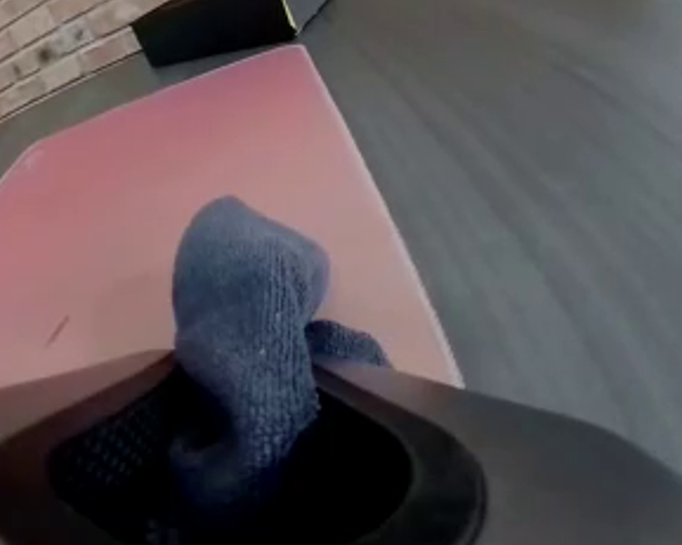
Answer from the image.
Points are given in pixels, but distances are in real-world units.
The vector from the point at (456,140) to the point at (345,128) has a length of 3 inches.
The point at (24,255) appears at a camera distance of 8 inches.
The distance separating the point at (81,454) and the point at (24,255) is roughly 9 inches.
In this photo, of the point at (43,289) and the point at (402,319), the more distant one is the point at (43,289).
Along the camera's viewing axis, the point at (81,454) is 2 inches out.
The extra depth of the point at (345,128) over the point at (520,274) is 3 inches.
